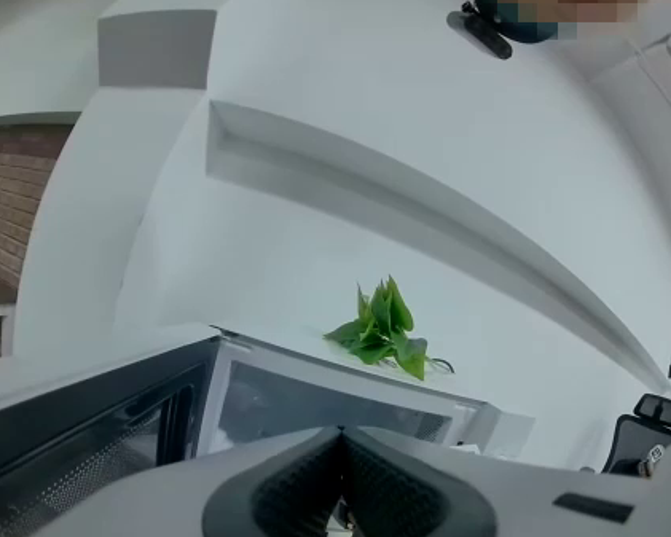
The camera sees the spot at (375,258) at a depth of 0.710 meters.
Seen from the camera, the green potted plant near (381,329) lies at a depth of 0.315 meters.
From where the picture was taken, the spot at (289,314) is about 0.653 meters away.
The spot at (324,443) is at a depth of 0.082 meters.
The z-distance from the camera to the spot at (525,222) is 0.635 meters.
